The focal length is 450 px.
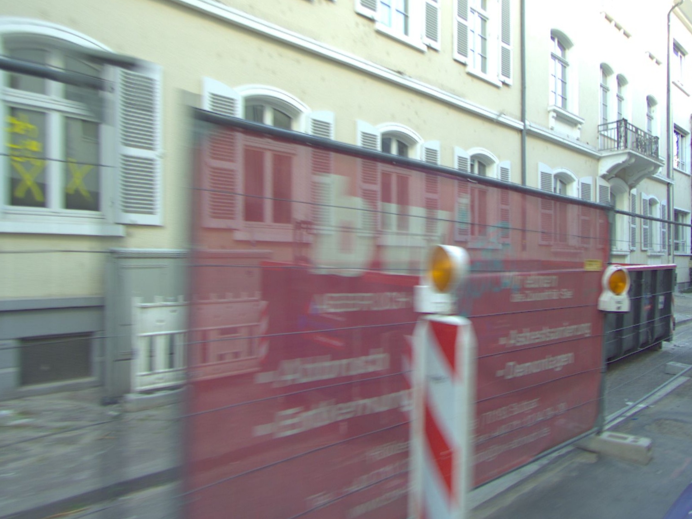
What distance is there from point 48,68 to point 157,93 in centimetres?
30

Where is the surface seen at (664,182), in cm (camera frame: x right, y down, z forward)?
(1354, -316, 1903)

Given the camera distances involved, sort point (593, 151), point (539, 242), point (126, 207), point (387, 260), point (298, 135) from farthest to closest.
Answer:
1. point (593, 151)
2. point (539, 242)
3. point (387, 260)
4. point (298, 135)
5. point (126, 207)

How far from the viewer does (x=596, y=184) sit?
14.5 m

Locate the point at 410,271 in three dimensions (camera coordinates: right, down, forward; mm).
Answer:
(302, 54, 2099)

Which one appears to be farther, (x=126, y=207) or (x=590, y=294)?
(x=590, y=294)

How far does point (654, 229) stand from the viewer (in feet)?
62.4

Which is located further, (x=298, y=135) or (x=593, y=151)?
(x=593, y=151)

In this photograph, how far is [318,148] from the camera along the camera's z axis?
169 centimetres

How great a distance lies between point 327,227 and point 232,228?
363mm

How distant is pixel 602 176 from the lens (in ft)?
47.9

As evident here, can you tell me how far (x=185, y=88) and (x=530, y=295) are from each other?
2.44 meters

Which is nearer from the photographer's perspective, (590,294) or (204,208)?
(204,208)

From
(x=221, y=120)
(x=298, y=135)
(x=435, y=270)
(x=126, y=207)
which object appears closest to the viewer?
(x=126, y=207)

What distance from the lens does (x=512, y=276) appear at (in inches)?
111

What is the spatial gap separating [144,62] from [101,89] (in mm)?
210

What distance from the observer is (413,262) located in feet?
6.93

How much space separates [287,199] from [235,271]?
0.32 m

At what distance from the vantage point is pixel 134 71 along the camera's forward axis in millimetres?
1409

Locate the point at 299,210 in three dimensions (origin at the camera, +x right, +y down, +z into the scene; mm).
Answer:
(-177, -182, 1722)

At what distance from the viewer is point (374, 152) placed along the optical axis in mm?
1852

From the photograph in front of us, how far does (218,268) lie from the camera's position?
150 cm

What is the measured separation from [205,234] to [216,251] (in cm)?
14
